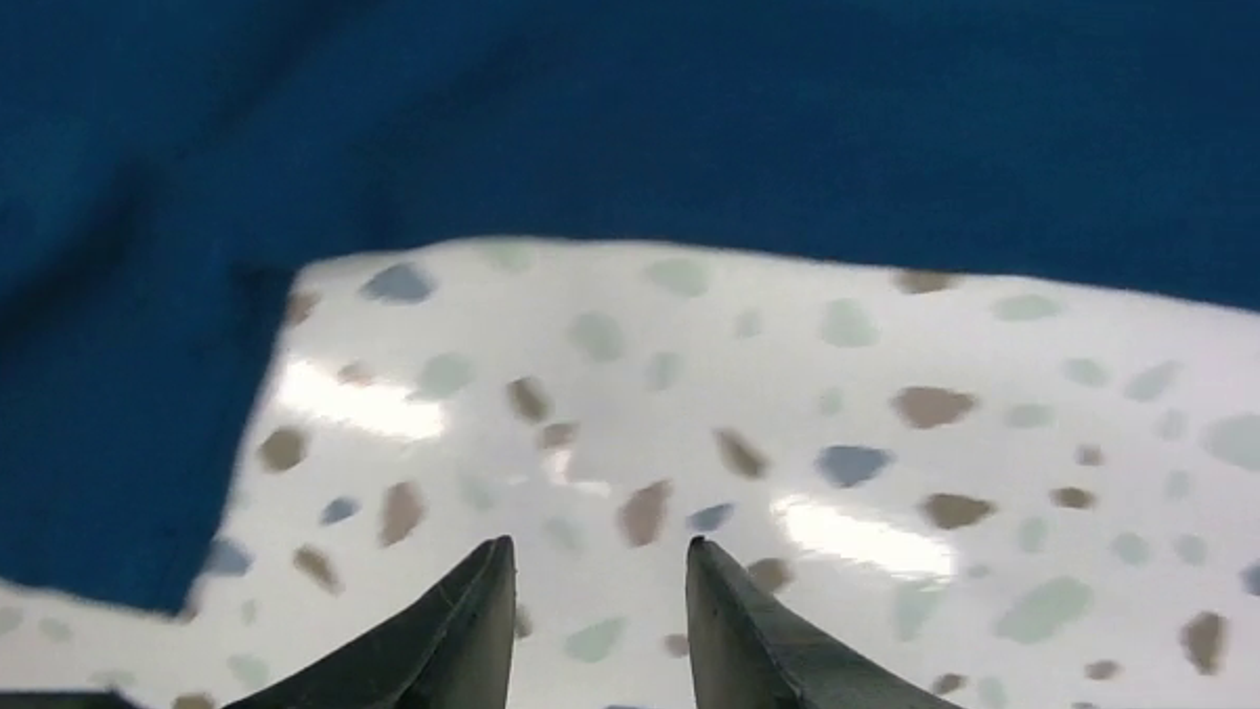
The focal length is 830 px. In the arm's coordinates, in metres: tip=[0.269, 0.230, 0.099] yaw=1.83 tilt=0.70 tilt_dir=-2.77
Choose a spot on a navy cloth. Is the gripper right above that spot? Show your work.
Navy cloth: pixel (162, 124)
Spot straight below the gripper: (632, 471)
Offset right in the image: about -0.118 m
Offset up in the image: about 0.092 m
Image right, in the arm's axes = (cos(yaw), sin(yaw)) = (cos(1.83), sin(1.83)) = (-0.256, 0.967)
Image up, in the arm's axes = (-sin(yaw), cos(yaw)) = (-0.967, -0.256)
Move = offset right * image right + offset up * image up = -0.118 * (-0.256, 0.967) + 0.092 * (-0.967, -0.256) = (-0.059, -0.138) m
Goal = tip + move = (0.269, 0.230) + (-0.059, -0.138) = (0.210, 0.092) m
Length of the move = sqrt((-0.059)^2 + (-0.138)^2) = 0.150 m
Lined up (within 0.02 m)? 0.150 >= 0.02, so no
